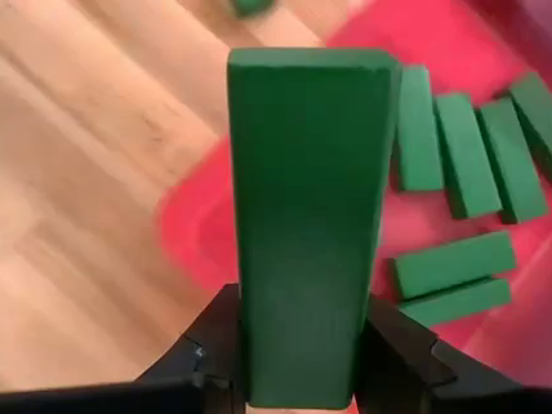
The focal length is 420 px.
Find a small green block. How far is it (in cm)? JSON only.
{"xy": [468, 176], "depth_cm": 24.8}
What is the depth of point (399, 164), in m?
0.242
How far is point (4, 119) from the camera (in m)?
0.221
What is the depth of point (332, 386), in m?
0.088
